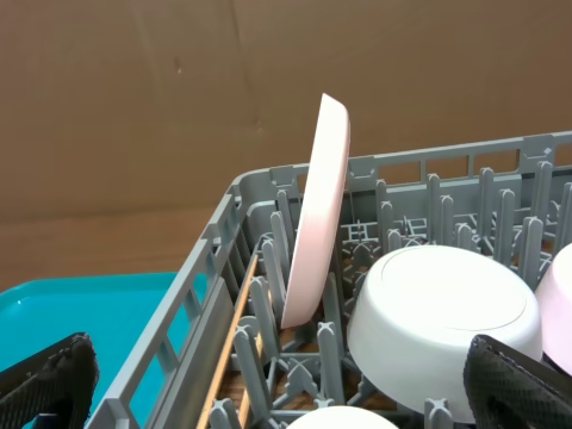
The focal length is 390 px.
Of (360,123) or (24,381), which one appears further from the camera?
(360,123)

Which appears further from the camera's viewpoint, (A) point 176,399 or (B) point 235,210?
(B) point 235,210

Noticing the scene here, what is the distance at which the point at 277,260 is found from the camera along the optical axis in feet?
1.115

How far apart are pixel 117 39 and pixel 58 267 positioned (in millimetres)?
349

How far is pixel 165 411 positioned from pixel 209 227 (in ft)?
0.547

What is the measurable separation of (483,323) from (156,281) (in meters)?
0.365

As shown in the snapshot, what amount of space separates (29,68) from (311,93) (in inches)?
18.11

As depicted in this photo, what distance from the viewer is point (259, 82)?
1.866 feet

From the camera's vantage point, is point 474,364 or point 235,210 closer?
point 474,364

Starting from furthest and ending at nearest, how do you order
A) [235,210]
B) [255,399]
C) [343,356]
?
[235,210] > [343,356] > [255,399]

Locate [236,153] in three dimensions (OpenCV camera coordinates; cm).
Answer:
(-8.0, -9.9, 62.4)

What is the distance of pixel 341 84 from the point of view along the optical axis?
55.4cm

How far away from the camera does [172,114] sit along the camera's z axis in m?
0.612

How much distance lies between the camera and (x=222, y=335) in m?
0.335

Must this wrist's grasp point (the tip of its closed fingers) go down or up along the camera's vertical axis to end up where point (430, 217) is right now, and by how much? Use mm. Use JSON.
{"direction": "up", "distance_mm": 31}

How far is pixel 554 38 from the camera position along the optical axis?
494 millimetres

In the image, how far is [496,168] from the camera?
1.456ft

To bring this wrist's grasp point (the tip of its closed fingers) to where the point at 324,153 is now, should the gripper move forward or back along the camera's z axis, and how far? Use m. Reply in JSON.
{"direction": "forward", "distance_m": 0.138}

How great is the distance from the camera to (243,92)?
0.578 meters

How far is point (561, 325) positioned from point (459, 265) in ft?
0.200

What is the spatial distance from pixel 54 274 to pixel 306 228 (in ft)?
1.549

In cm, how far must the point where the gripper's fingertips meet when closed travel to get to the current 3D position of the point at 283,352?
23.8

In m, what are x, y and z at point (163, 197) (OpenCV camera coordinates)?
(-0.217, -0.031, 0.683)

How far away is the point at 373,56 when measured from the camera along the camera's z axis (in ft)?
1.745

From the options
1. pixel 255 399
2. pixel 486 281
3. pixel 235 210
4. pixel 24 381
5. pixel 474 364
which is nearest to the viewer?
pixel 24 381

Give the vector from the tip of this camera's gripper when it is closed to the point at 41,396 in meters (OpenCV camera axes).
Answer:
(-0.046, 0.001, -0.021)

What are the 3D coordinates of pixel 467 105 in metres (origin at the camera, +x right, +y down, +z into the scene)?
(0.254, -0.153, 0.543)
